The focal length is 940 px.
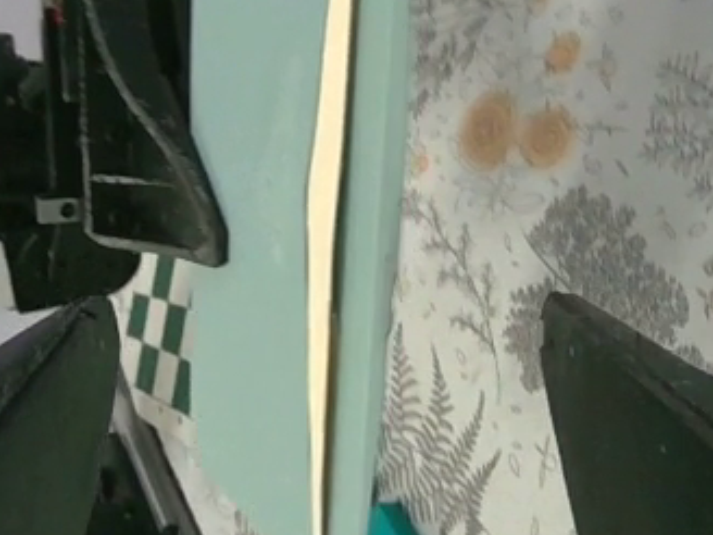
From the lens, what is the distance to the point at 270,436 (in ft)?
0.89

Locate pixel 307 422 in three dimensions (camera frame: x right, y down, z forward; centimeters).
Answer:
(-1.3, 4.0, 24.9)

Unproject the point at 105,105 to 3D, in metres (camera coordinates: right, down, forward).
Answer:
(-0.090, -0.058, 0.329)

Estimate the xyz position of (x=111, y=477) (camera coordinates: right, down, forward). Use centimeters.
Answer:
(-19.1, 16.2, 74.0)

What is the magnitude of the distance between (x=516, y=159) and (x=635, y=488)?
34.5 centimetres

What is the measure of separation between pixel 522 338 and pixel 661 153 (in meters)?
0.10

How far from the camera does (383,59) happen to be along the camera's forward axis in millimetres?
208

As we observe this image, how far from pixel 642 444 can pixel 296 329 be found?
0.16 m

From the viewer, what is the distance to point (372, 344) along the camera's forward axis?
220 millimetres

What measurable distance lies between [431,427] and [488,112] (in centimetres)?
15.6

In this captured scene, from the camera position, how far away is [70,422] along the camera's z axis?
123mm

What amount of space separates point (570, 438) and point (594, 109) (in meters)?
0.29

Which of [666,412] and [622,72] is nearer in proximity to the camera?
[666,412]

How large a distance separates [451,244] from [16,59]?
0.22m

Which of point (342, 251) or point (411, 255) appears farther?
point (411, 255)

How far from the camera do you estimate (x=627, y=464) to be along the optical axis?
0.358ft

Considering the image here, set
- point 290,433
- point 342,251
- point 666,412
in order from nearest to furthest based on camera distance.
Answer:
point 666,412
point 342,251
point 290,433

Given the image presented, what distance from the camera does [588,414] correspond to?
0.407 feet

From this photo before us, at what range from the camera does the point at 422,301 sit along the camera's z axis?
0.48m

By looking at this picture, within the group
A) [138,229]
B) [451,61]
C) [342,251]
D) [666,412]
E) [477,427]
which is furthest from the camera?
[451,61]

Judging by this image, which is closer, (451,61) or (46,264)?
(46,264)

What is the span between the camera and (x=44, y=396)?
11.1 cm

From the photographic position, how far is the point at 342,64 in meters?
0.22
